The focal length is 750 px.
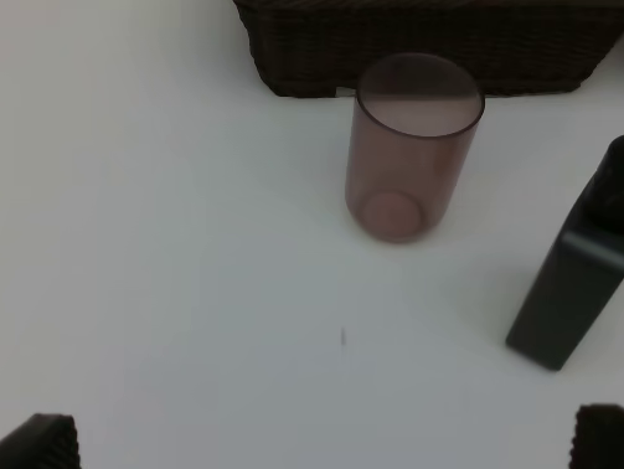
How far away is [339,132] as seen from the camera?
51.8cm

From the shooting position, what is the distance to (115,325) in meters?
0.412

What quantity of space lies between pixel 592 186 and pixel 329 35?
0.203 meters

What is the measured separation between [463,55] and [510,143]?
0.071 metres

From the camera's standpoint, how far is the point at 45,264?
0.433 m

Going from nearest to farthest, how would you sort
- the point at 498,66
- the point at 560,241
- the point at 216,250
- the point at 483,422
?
the point at 560,241 < the point at 483,422 < the point at 216,250 < the point at 498,66

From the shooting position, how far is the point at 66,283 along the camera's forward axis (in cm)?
42.6

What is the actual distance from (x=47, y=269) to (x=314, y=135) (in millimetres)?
195

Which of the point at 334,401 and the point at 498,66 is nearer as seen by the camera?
the point at 334,401

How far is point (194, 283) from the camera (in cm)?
43.3

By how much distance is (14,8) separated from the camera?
1.874ft

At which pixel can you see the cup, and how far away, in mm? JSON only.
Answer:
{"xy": [413, 147], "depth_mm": 383}

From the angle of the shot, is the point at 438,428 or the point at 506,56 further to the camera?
the point at 506,56

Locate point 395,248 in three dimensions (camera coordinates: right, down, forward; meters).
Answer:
(0.051, 0.009, 0.460)

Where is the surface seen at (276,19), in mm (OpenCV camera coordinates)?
(-22, -131, 462)

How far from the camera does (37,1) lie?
57.8 cm

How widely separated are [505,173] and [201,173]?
0.659ft

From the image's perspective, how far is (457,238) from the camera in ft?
1.537
